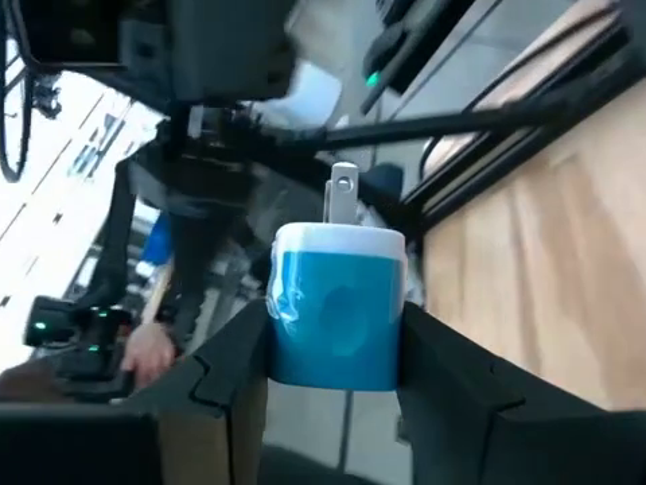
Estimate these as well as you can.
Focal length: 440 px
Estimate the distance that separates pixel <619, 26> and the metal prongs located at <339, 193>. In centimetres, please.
45.5 centimeters
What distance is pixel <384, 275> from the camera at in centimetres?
9.2 centimeters
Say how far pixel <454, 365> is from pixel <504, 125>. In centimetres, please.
44.0 centimeters
